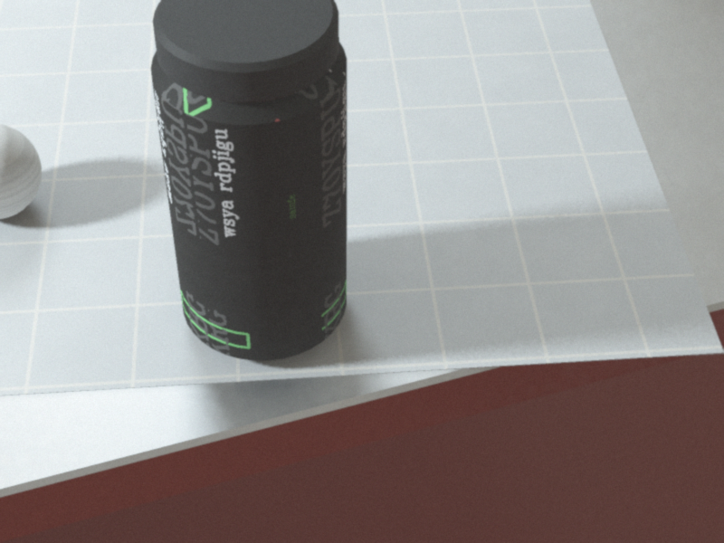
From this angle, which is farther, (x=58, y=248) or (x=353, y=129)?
(x=353, y=129)

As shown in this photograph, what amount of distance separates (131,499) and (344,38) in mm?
270

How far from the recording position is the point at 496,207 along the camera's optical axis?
537 millimetres

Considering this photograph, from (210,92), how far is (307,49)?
0.033 meters

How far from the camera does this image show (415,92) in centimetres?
59.4

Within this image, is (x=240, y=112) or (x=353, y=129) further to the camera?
(x=353, y=129)

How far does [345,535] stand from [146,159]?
2.415ft

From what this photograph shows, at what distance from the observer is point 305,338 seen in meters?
0.466

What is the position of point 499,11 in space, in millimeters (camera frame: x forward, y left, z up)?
(643, -70, 133)

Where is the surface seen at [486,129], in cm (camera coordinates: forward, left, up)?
(57.5, -5.7, 6.5)

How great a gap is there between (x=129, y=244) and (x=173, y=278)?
0.091 ft

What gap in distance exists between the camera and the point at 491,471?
4.188 feet

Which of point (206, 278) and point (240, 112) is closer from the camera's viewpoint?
point (240, 112)

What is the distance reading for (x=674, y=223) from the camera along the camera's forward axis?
53.2 cm

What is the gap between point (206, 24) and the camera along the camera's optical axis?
0.391 m

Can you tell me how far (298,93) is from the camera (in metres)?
0.392

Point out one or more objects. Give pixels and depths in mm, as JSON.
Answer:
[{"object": "jar", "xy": [255, 169], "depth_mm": 401}]

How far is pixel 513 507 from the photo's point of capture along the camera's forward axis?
1247mm
